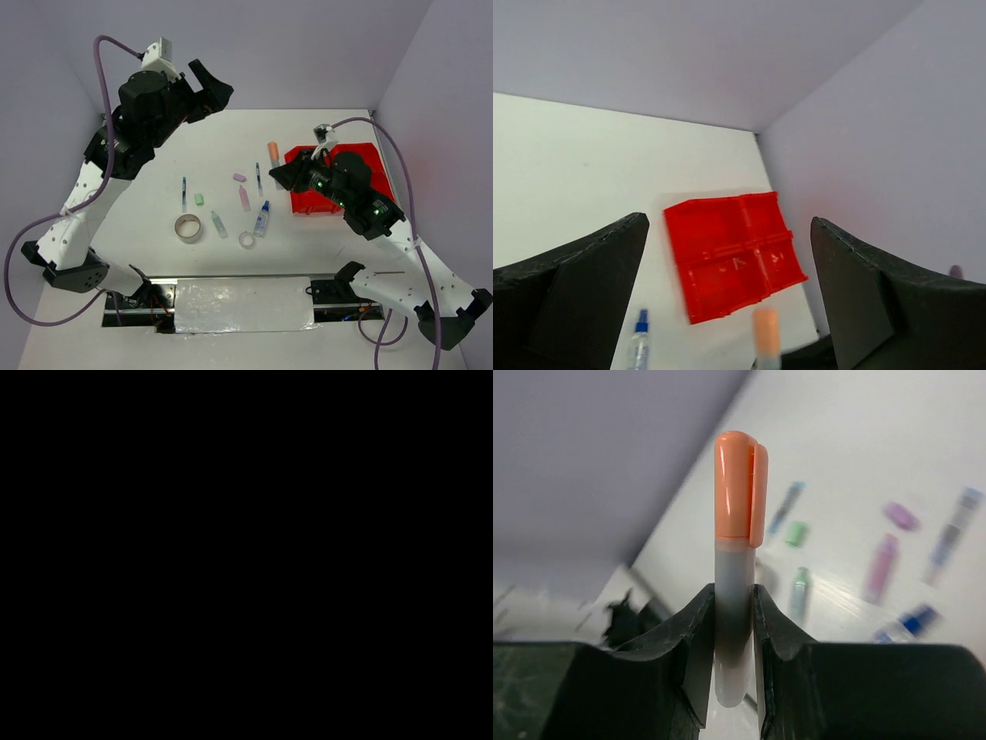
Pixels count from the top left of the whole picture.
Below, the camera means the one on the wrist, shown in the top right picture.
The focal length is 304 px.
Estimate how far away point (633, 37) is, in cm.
54.7
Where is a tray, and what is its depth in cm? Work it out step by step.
Position in the image: (723, 248)
Opposite edges: (722, 197), (749, 306)
Apparent span = √((749 - 722)² + (306 - 197)²) = 112 px
Real span ≈ 24.2 cm
Distance = focal length · real span / apparent span = 304 · 24.2 / 112 = 65.7 cm
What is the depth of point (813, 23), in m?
0.630
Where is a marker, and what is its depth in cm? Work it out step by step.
Position in the image: (765, 333)
Opposite edges: (753, 339), (779, 338)
Apparent span = √((779 - 753)² + (339 - 338)²) = 26 px
Real span ≈ 2.6 cm
Distance = focal length · real span / apparent span = 304 · 2.6 / 26 = 30.4 cm
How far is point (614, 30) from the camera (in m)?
0.523
